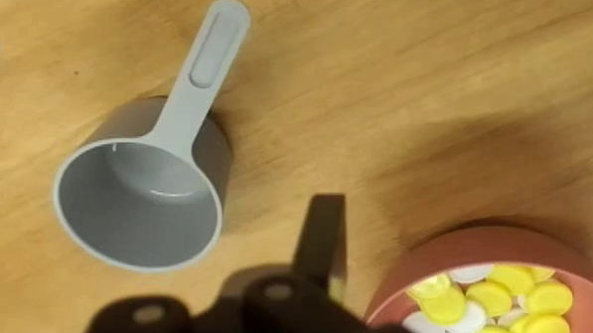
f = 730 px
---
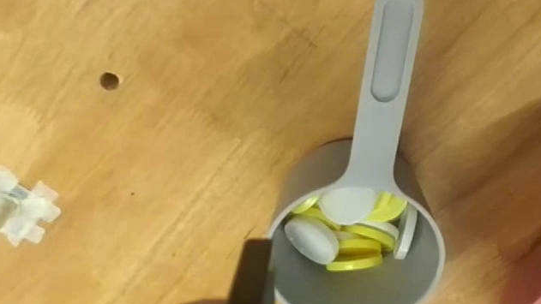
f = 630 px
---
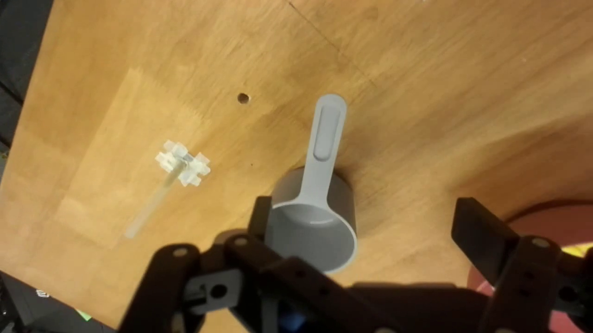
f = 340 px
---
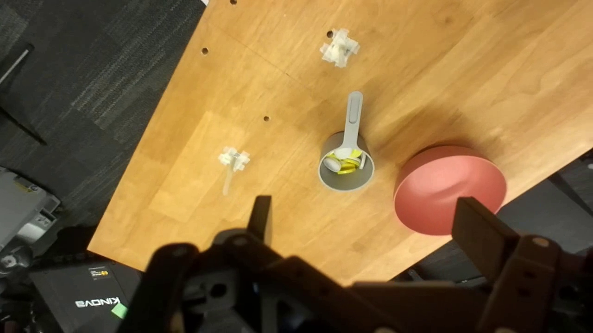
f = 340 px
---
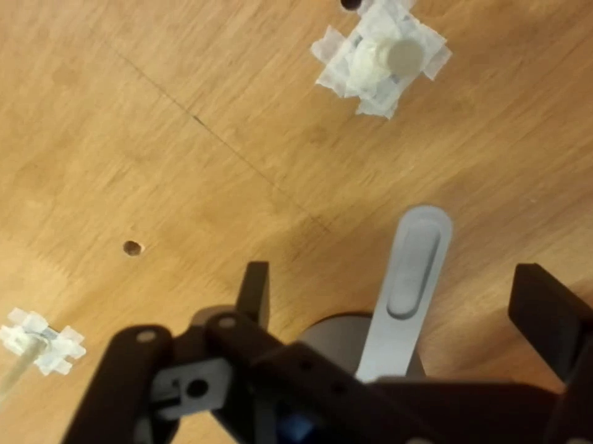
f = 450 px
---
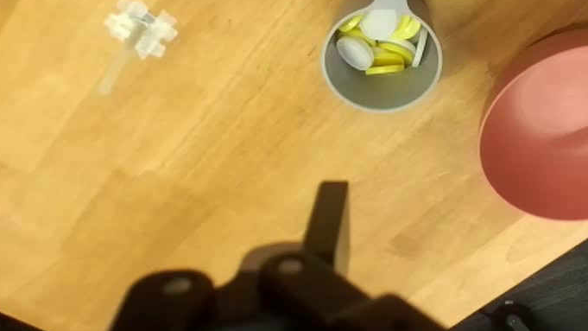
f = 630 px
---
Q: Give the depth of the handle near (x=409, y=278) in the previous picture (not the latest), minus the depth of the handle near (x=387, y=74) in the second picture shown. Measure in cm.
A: -8.5 cm
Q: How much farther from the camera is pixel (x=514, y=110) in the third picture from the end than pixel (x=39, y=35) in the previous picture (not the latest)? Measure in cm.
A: 31.9 cm
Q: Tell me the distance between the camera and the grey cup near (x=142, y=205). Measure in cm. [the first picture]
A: About 44.5 cm
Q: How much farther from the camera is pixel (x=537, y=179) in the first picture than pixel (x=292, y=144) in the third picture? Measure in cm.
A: 12.8 cm
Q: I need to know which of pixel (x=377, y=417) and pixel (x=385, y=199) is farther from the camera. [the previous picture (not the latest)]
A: Pixel (x=385, y=199)
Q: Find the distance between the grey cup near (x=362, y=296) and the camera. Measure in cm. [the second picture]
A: About 31.9 cm
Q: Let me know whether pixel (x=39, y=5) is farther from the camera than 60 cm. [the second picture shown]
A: No
